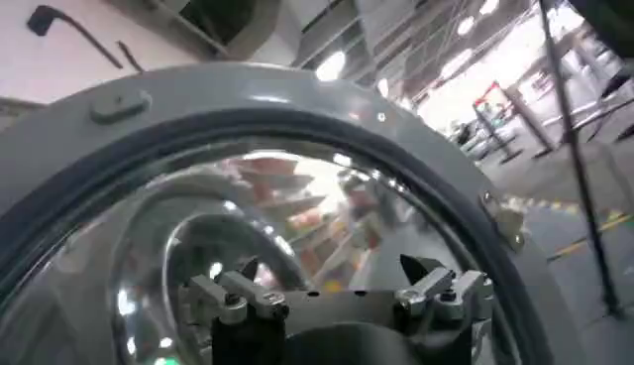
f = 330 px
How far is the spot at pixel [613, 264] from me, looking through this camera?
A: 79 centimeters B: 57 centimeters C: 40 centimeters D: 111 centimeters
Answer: D
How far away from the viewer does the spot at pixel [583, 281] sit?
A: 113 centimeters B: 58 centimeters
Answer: A
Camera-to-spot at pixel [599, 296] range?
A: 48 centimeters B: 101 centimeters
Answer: B
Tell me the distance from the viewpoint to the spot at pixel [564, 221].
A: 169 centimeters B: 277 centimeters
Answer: A
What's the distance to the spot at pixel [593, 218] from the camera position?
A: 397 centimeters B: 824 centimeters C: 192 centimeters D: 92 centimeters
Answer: D
